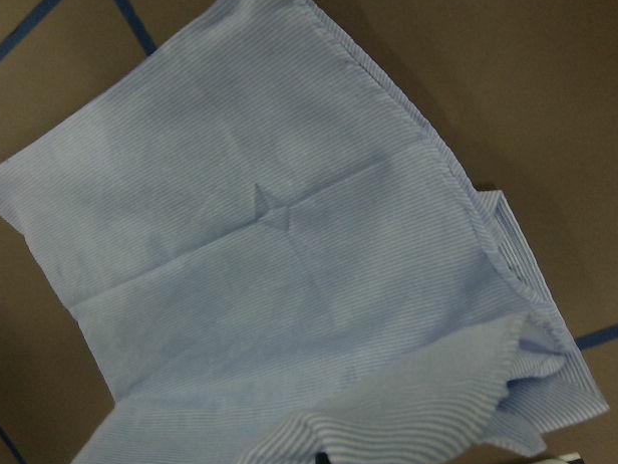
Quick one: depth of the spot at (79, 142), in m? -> 0.35 meters.
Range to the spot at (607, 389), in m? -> 0.31 meters.
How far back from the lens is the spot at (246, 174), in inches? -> 13 inches.
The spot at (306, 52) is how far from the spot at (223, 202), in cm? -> 12 centimeters.
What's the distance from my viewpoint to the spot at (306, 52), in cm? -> 29 centimeters.
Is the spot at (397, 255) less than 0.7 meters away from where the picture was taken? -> Yes.
